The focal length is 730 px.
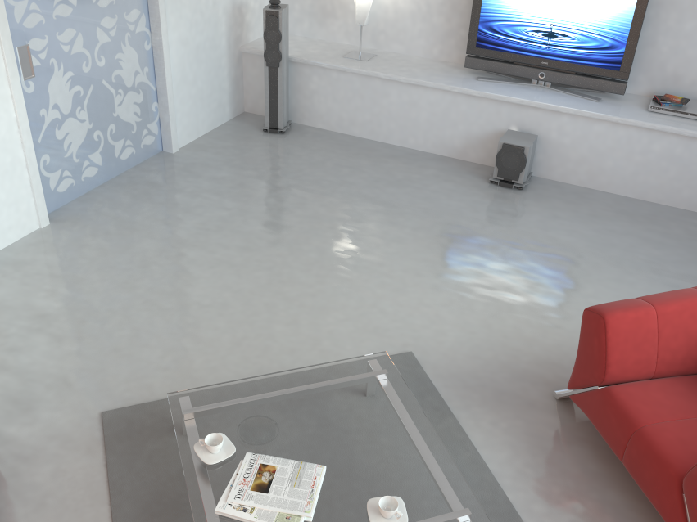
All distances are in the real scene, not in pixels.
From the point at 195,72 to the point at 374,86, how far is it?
5.17 feet

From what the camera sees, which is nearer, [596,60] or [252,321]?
[252,321]

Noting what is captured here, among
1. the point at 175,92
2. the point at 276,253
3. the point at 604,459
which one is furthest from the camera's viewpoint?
the point at 175,92

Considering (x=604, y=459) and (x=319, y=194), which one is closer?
(x=604, y=459)

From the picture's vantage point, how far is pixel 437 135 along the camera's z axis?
644 cm

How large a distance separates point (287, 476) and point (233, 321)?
155 cm

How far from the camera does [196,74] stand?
6356 mm

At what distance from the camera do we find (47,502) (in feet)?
10.3

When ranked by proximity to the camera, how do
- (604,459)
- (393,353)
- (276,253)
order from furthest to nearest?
(276,253)
(393,353)
(604,459)

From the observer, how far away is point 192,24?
6.12 meters

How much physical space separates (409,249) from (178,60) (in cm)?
263

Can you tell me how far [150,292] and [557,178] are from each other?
11.6 ft

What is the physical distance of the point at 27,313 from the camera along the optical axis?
14.1 ft

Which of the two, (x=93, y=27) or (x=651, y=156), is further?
(x=651, y=156)

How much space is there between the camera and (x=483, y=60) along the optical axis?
6323 mm

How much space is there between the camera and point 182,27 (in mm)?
6004

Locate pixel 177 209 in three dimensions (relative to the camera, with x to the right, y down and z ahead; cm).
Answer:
(-129, -39, 546)

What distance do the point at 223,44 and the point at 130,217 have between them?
2.13m

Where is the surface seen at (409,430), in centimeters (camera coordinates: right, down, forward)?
(27, 75, 321)

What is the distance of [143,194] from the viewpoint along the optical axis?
564 centimetres

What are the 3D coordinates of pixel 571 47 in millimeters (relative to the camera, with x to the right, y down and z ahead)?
(1811, -1741, 5961)

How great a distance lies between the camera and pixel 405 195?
5807 millimetres

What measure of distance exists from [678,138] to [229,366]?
3.87 m
